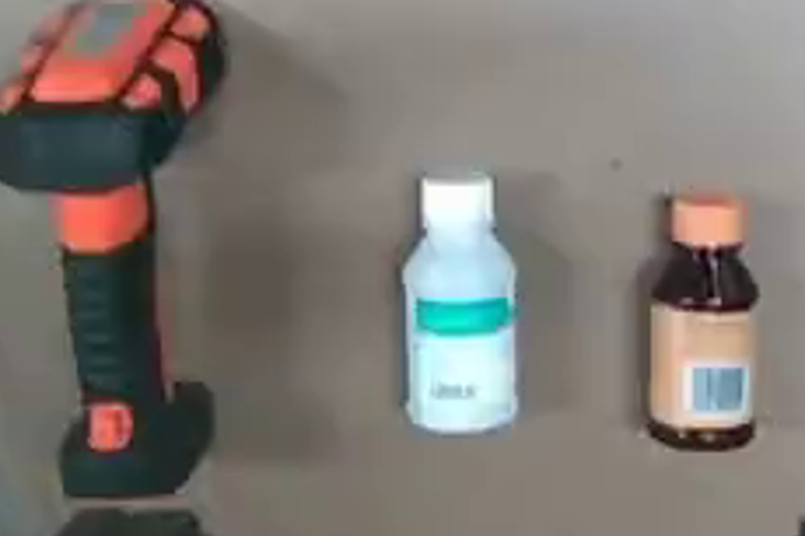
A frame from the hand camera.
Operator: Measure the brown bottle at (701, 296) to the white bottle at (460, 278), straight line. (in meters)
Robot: 0.095m
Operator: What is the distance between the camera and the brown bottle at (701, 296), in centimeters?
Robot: 53.6cm
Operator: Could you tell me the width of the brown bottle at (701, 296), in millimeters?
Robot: 39mm
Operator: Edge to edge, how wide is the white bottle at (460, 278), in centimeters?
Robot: 4.2cm
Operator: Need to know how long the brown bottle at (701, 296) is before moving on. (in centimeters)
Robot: 10.1cm
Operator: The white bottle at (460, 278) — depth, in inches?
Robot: 21.0in
